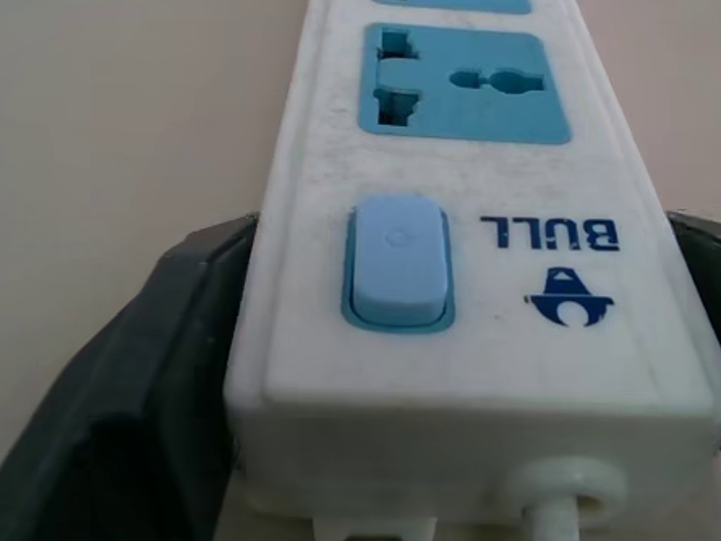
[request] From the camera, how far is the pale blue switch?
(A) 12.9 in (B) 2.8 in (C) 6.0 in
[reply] (B)
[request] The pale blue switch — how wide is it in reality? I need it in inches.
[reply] 0.5 in
